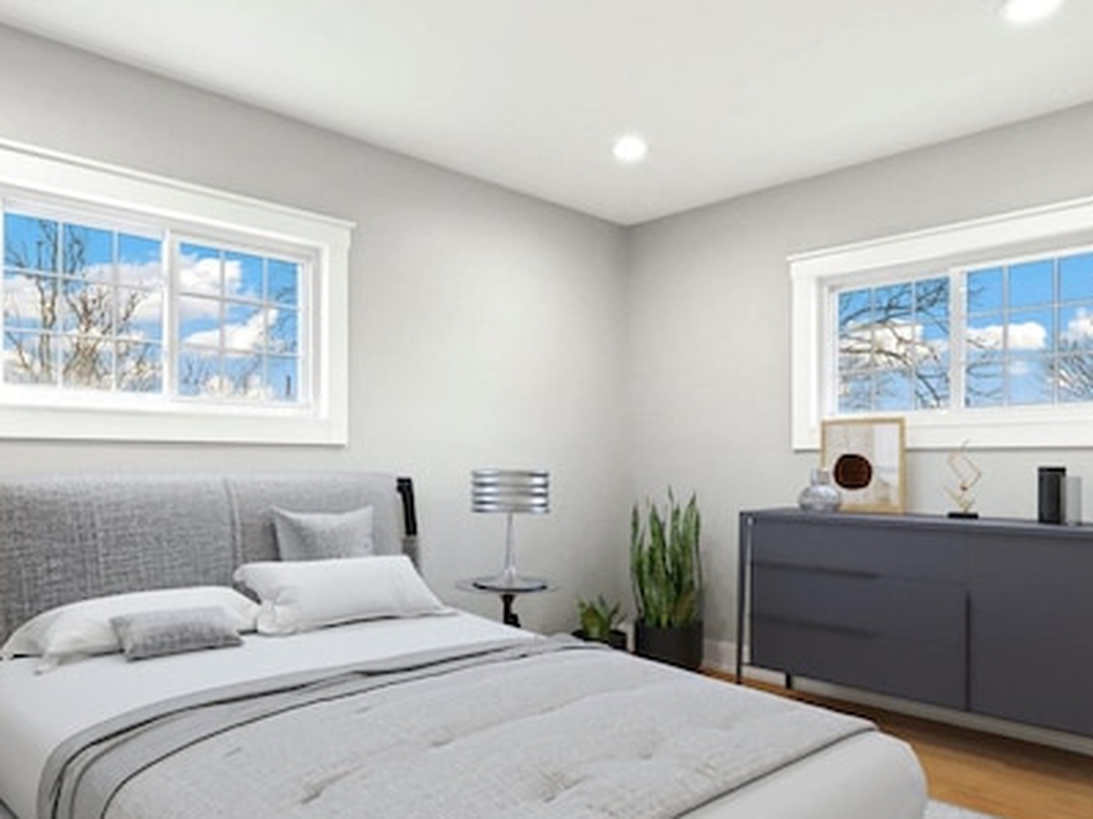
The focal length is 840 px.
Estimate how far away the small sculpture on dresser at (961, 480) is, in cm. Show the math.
Edges: (966, 443), (963, 517)
Real size ≈ 33.2 cm
Size in the image = √((966 − 963)² + (517 − 443)²) = 74 px
Distance from the camera = focal length × real size ÷ size in the image = 840 × 33.2 ÷ 74 = 376.9 cm
